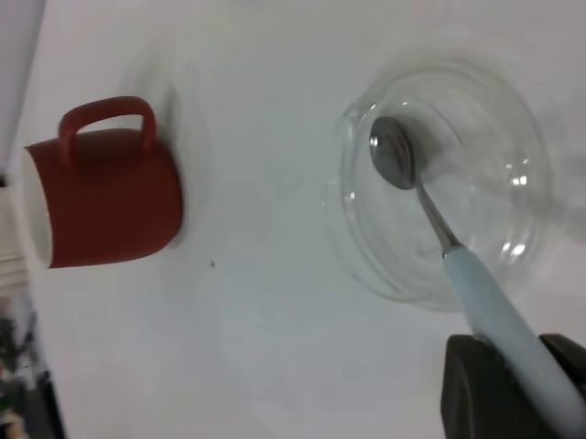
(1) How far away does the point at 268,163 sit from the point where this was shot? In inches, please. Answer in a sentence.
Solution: Looking through the camera, the point at 268,163 is about 11.4 in away.
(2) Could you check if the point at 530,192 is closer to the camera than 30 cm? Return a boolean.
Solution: true
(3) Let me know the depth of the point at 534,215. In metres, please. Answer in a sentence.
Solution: Along the camera's viewing axis, the point at 534,215 is 0.175 m out.
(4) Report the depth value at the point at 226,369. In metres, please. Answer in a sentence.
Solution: The estimated depth of the point at 226,369 from the camera is 0.376 m.
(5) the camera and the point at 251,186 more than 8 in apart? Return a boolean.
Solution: true
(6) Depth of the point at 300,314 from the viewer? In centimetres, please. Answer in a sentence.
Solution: Seen from the camera, the point at 300,314 lies at a depth of 29.1 cm.
